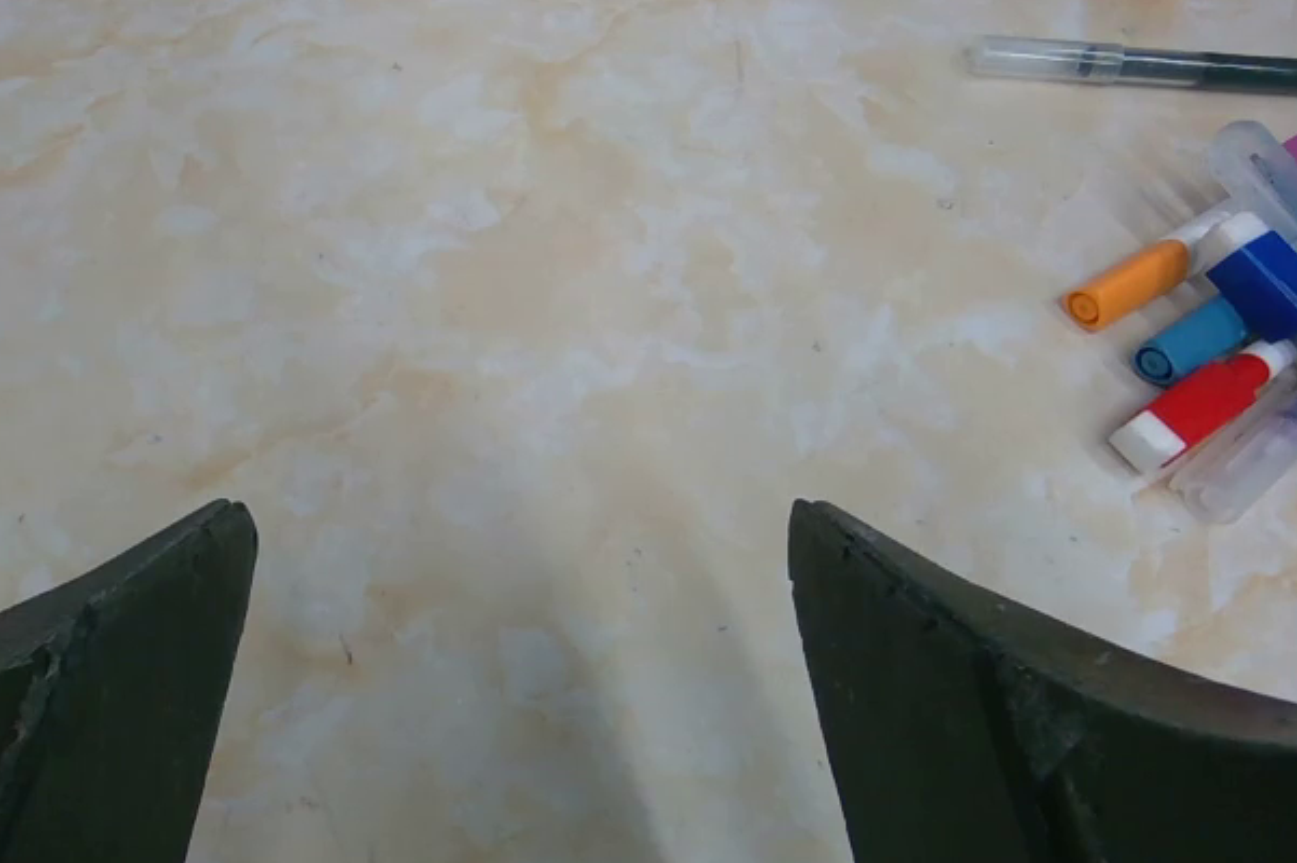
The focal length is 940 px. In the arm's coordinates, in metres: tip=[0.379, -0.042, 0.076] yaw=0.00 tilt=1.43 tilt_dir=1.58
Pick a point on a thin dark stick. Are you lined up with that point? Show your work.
Thin dark stick: pixel (1183, 67)
Where the gripper would land, going straight down: (542, 650)
Offset right in the image ≈ 0.192 m
Offset up in the image ≈ 0.166 m
Image right, in the arm's axes = (cos(yaw), sin(yaw)) = (cos(0.00), sin(0.00)) = (1.000, 0.000)
Image up, in the arm's axes = (-sin(yaw), cos(yaw)) = (0.000, 1.000)
Move = offset right * image right + offset up * image up = 0.192 * (1.000, 0.000) + 0.166 * (0.000, 1.000) = (0.192, 0.166) m
New position = tip + move = (0.379, -0.042) + (0.192, 0.166) = (0.571, 0.124) m
Distance to move = sqrt(0.192^2 + 0.166^2) = 0.254 m
Lined up (within 0.02 m)? 0.254 >= 0.02, so no
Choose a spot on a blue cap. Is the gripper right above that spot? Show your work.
Blue cap: pixel (1190, 341)
Where the gripper would land, going straight down: (542, 650)
Offset right in the image ≈ 0.156 m
Offset up in the image ≈ 0.066 m
Image right, in the arm's axes = (cos(yaw), sin(yaw)) = (cos(0.00), sin(0.00)) = (1.000, 0.000)
Image up, in the arm's axes = (-sin(yaw), cos(yaw)) = (0.000, 1.000)
Move = offset right * image right + offset up * image up = 0.156 * (1.000, 0.000) + 0.066 * (0.000, 1.000) = (0.156, 0.066) m
New position = tip + move = (0.379, -0.042) + (0.156, 0.066) = (0.535, 0.024) m
Distance to move = sqrt(0.156^2 + 0.066^2) = 0.169 m
Lined up (within 0.02 m)? 0.169 >= 0.02, so no
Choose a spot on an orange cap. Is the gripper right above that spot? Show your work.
Orange cap: pixel (1129, 285)
Where the gripper would land, going straight down: (542, 650)
Offset right in the image ≈ 0.149 m
Offset up in the image ≈ 0.085 m
Image right, in the arm's axes = (cos(yaw), sin(yaw)) = (cos(0.00), sin(0.00)) = (1.000, 0.000)
Image up, in the arm's axes = (-sin(yaw), cos(yaw)) = (0.000, 1.000)
Move = offset right * image right + offset up * image up = 0.149 * (1.000, 0.000) + 0.085 * (0.000, 1.000) = (0.149, 0.085) m
New position = tip + move = (0.379, -0.042) + (0.149, 0.085) = (0.528, 0.043) m
Distance to move = sqrt(0.149^2 + 0.085^2) = 0.172 m
Lined up (within 0.02 m)? 0.172 >= 0.02, so no
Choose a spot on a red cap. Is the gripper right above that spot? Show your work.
Red cap: pixel (1205, 400)
Where the gripper would land, going straight down: (542, 650)
Offset right in the image ≈ 0.154 m
Offset up in the image ≈ 0.051 m
Image right, in the arm's axes = (cos(yaw), sin(yaw)) = (cos(0.00), sin(0.00)) = (1.000, 0.000)
Image up, in the arm's axes = (-sin(yaw), cos(yaw)) = (0.000, 1.000)
Move = offset right * image right + offset up * image up = 0.154 * (1.000, 0.000) + 0.051 * (0.000, 1.000) = (0.154, 0.051) m
New position = tip + move = (0.379, -0.042) + (0.154, 0.051) = (0.533, 0.009) m
Distance to move = sqrt(0.154^2 + 0.051^2) = 0.162 m
Lined up (within 0.02 m)? 0.162 >= 0.02, so no
